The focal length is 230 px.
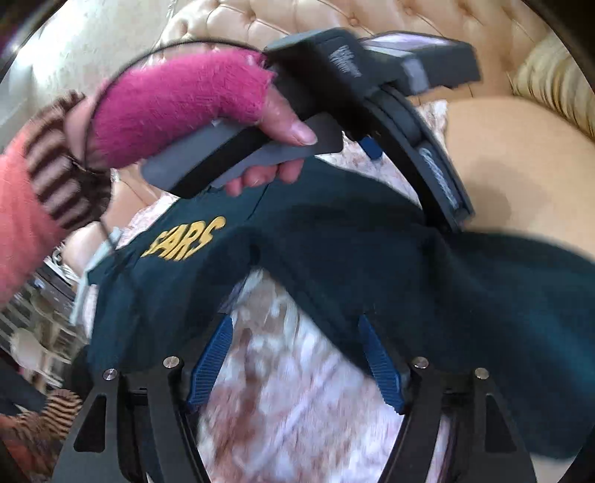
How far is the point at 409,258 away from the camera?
5.67 inches

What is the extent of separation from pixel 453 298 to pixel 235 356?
0.480 ft

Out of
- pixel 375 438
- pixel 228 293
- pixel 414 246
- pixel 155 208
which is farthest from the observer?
pixel 155 208

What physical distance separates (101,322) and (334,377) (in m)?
0.329

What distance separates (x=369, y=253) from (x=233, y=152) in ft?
0.368

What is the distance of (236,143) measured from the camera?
115 millimetres

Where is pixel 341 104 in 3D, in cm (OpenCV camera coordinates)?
(2.6, -7.9, 9.9)

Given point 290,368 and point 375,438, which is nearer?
point 375,438

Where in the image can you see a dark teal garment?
(334,245)

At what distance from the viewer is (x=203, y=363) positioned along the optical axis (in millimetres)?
79

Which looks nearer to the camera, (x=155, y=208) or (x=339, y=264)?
(x=339, y=264)

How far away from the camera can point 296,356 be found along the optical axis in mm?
126

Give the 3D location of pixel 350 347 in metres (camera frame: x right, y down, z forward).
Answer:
(0.033, 0.052, 0.117)

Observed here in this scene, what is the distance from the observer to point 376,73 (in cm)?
8.6

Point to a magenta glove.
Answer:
(178, 100)

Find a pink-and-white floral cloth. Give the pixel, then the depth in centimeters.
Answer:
[297, 389], 11.1 centimeters

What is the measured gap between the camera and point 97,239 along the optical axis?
0.754 metres

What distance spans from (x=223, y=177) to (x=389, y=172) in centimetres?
18.0

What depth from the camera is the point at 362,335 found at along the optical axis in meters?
0.111

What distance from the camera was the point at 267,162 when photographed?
138mm
